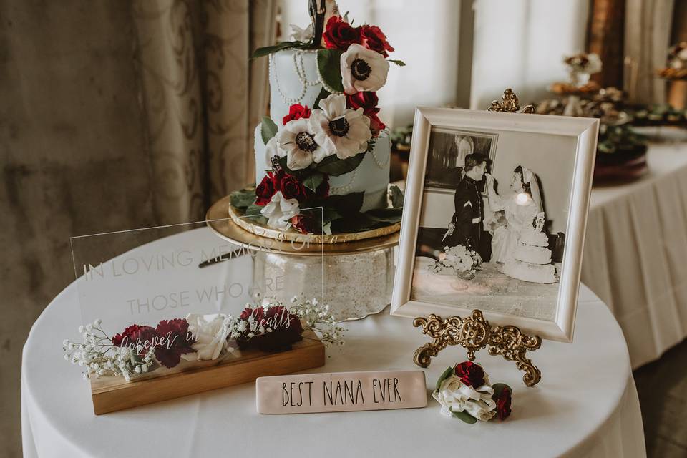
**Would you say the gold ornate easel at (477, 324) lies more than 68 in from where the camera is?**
No.

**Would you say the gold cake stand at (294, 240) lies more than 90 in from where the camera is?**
No.

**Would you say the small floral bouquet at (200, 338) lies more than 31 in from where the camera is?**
Yes.

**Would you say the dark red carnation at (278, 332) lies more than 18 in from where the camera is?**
Yes.

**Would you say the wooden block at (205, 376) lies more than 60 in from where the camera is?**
No.

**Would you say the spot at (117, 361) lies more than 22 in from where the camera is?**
Yes.

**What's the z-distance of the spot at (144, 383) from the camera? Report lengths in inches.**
Approximately 40.8 in.

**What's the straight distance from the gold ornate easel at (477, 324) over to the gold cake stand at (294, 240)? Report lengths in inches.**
Looks like 10.1 in.

